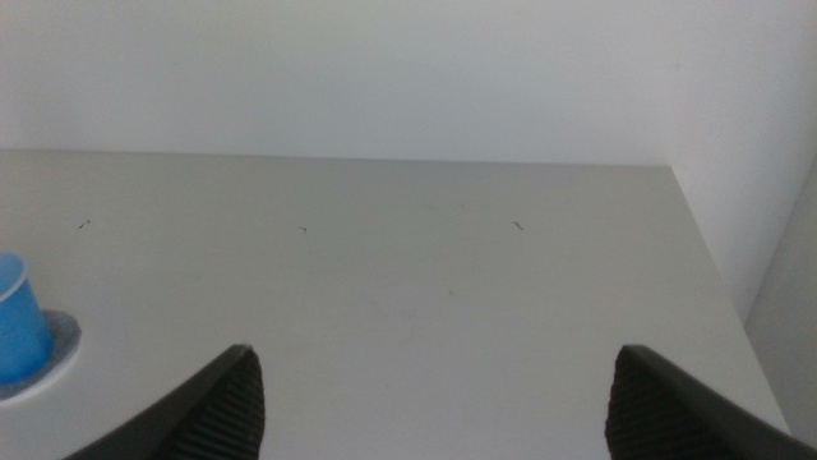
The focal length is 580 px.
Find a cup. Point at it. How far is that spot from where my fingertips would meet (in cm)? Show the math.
Where the fingertips would meet: at (440, 382), depth ≈ 11.9 cm
Cup: at (27, 344), depth ≈ 41.4 cm
Forward = object depth - fingertip depth = 41.4 - 11.9 = 29.5 cm
Right of the fingertips ≈ -27.9 cm
Down from the fingertips ≈ 5.1 cm
Total distance = √(forward² + right² + down²) = √(29.5² + (-27.9)² + 5.1²) = 40.9 cm
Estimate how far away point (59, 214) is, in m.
0.610
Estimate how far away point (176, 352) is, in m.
0.454
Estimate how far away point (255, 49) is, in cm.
61.0
